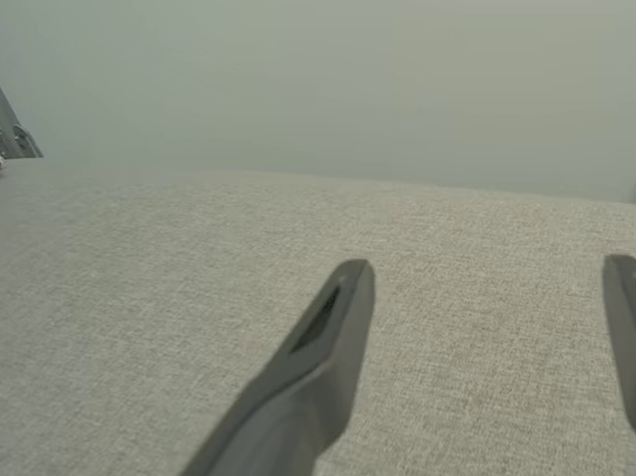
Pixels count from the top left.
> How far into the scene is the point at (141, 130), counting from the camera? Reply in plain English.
The camera sees the point at (141, 130) at a depth of 90.3 cm.
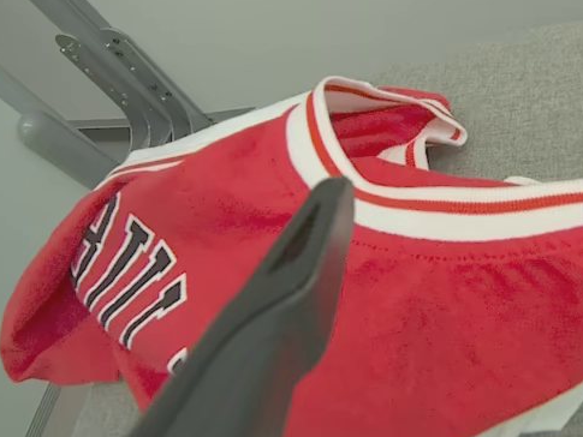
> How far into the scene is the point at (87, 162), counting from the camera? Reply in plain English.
The camera sees the point at (87, 162) at a depth of 72.6 cm.
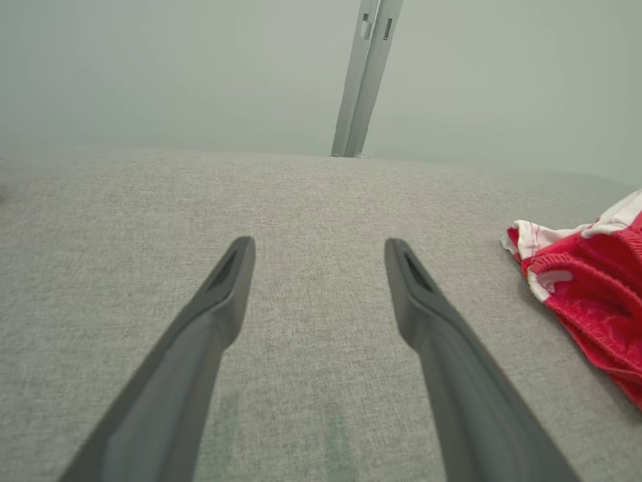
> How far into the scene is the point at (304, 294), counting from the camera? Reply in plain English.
The camera sees the point at (304, 294) at a depth of 19.9 cm.
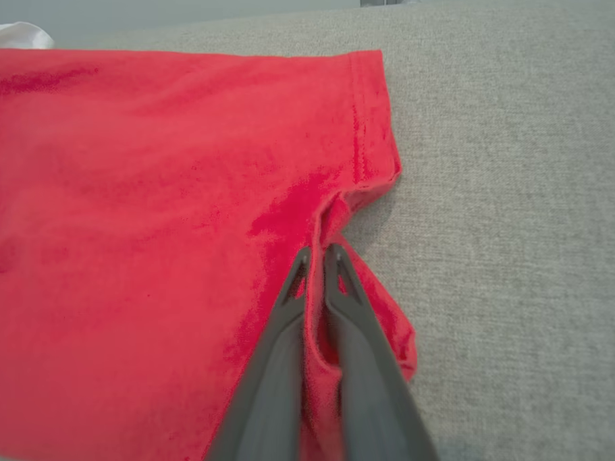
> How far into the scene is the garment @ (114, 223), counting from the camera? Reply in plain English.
The camera sees the garment @ (114, 223) at a depth of 14.9 cm.
